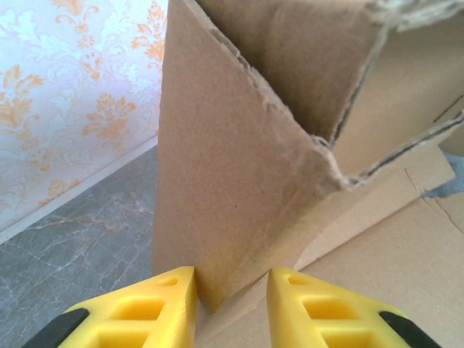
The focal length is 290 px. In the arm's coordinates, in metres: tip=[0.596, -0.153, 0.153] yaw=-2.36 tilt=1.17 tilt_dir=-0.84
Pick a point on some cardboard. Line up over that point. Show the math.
Cardboard: pixel (254, 181)
Where the gripper would land: (232, 280)
Gap right in the picture ≈ 0.000 m
Gap up in the picture ≈ 0.004 m
Picture right, in the arm's axes = (cos(yaw), sin(yaw)) = (cos(-2.36), sin(-2.36)) = (-0.710, -0.704)
Picture up, in the arm's axes = (-sin(yaw), cos(yaw)) = (0.704, -0.710)
Move = gap right × picture right + gap up × picture up = 0.000 × (-0.710, -0.704) + 0.004 × (0.704, -0.710) = (0.003, -0.003) m
Target = tip + move = (0.596, -0.153) + (0.003, -0.003) = (0.599, -0.156) m
Length of the move = √(0.003² + (-0.003)²) = 0.004 m
Lined up to begin with (within 0.02 m)? 0.004 < 0.02, so yes
